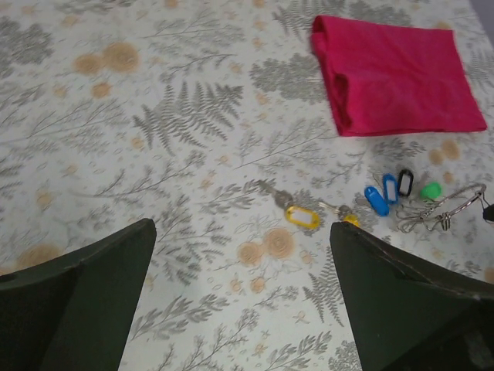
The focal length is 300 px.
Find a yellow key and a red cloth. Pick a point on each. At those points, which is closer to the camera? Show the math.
Yellow key: pixel (297, 216), depth ≈ 39.1 cm
Red cloth: pixel (395, 80), depth ≈ 48.1 cm
Compare the depths: 39.1 < 48.1
Answer: yellow key
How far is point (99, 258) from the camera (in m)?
0.094
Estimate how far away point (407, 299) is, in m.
0.081
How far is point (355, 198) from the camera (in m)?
0.428
